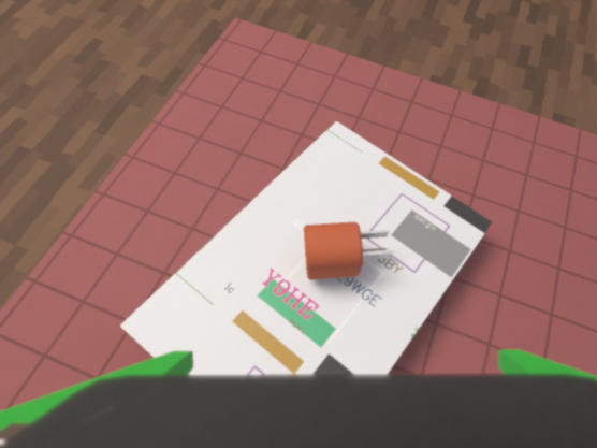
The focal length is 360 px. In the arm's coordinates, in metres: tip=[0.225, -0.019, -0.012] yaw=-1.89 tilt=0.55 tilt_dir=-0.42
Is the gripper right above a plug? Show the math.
Plug: pixel (338, 249)
Going straight down, the gripper lands at: (335, 379)
Error right in the picture ≈ 0.000 m
Error up in the picture ≈ 0.061 m
Picture right, in the arm's axes = (cos(yaw), sin(yaw)) = (cos(-1.89), sin(-1.89)) = (-0.314, -0.949)
Picture up, in the arm's axes = (-sin(yaw), cos(yaw)) = (0.949, -0.314)
Move = error right · picture right + error up · picture up = 0.000 · (-0.314, -0.949) + 0.061 · (0.949, -0.314) = (0.058, -0.019) m
Goal = tip + move = (0.225, -0.019) + (0.058, -0.019) = (0.283, -0.038) m
Distance to move = √(0.058² + (-0.019)²) = 0.061 m
Lined up (within 0.02 m)? 0.061 ≥ 0.02, so no
